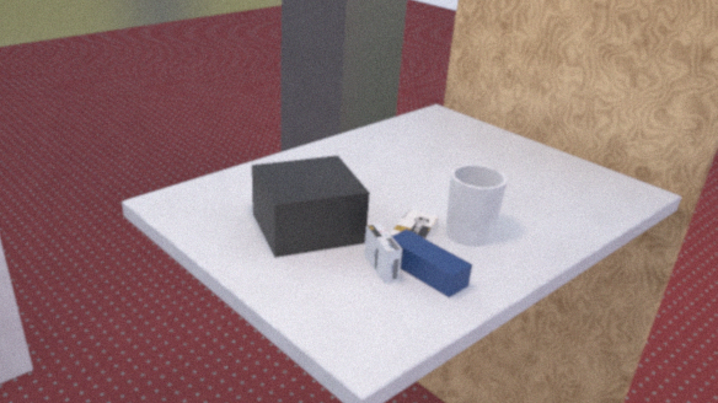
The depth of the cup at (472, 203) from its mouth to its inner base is 9.1 cm.
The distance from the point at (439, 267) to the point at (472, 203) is 13.2 cm.
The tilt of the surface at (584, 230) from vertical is 90°.
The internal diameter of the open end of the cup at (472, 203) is 7.1 cm.
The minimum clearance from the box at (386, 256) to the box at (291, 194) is 3.2 cm.
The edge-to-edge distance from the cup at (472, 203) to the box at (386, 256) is 12.1 cm.
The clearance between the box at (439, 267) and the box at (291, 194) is 4.8 cm.
